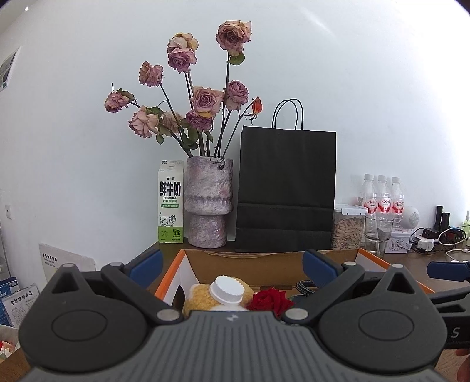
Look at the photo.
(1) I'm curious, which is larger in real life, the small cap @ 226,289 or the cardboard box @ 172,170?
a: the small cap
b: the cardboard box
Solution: b
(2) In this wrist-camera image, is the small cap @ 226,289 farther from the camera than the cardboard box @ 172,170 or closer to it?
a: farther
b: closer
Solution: b
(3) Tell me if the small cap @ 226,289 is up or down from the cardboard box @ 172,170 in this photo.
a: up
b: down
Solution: b
